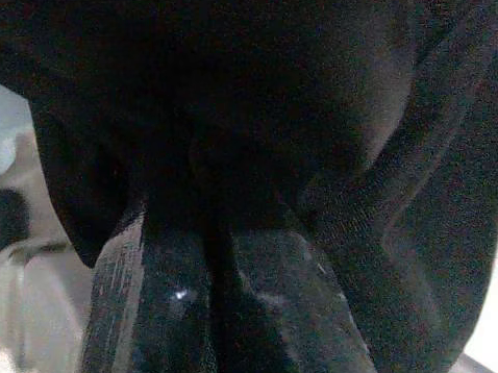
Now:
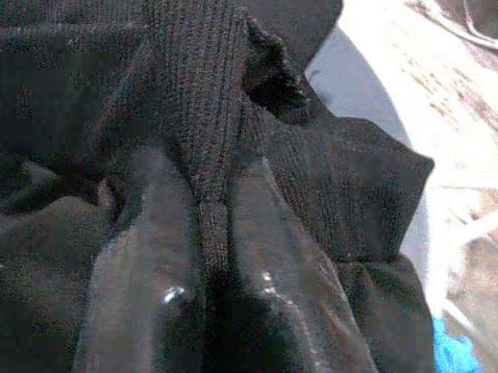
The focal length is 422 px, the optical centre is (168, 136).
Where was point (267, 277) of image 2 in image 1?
moved
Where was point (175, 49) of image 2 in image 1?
moved
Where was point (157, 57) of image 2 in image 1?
moved
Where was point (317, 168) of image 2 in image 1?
moved
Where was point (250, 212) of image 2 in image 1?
moved
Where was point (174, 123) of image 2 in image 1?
moved
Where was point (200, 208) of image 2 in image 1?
moved
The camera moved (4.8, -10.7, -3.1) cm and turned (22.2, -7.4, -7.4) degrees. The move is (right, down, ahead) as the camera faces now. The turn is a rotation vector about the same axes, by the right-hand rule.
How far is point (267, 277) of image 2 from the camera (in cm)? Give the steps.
Same point in image 1: it moved, so can't triangulate
Depth ≈ 5.4 cm
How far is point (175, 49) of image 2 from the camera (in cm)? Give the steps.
Same point in image 1: it moved, so can't triangulate
Depth ≈ 7.6 cm
